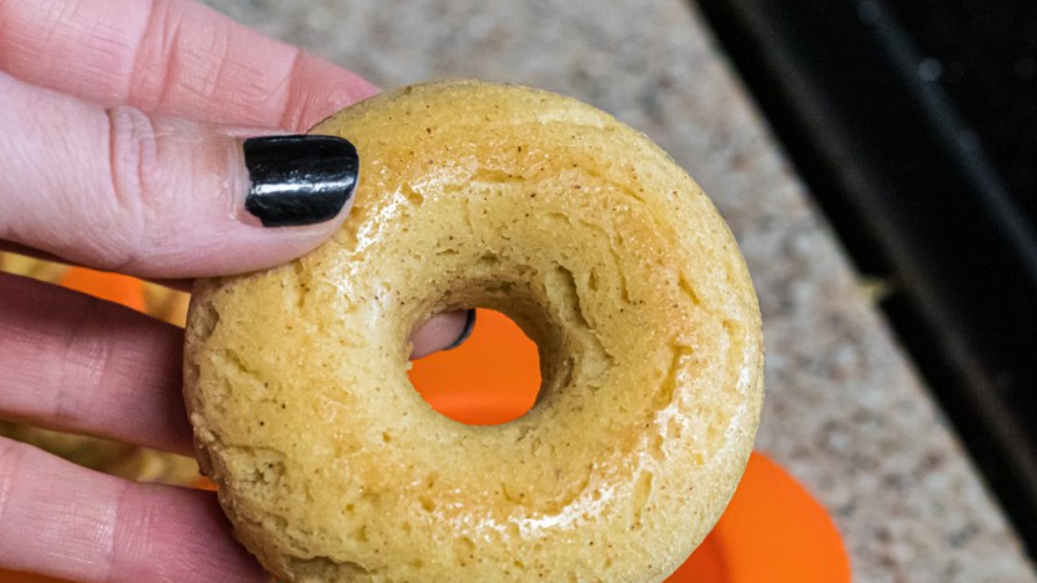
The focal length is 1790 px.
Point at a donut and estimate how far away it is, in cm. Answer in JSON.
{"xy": [537, 471], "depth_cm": 22.5}
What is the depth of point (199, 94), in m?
0.280
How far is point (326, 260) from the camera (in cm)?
22.6
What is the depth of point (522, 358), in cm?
29.1
